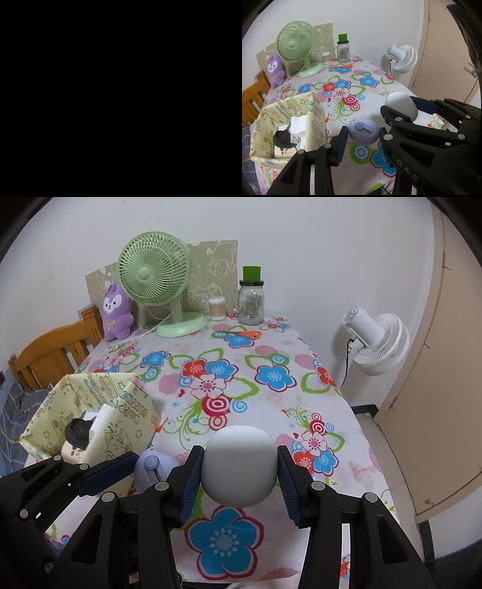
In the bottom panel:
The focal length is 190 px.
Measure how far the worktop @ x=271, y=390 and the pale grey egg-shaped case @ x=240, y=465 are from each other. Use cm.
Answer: 23.9cm
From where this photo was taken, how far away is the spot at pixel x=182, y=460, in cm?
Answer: 23.5cm
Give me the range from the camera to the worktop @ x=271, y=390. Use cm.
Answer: 32.7cm
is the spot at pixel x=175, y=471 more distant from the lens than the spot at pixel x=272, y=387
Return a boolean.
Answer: false
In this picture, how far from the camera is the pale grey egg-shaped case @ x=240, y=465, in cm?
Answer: 10.2cm
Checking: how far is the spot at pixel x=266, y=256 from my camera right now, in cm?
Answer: 48.4cm
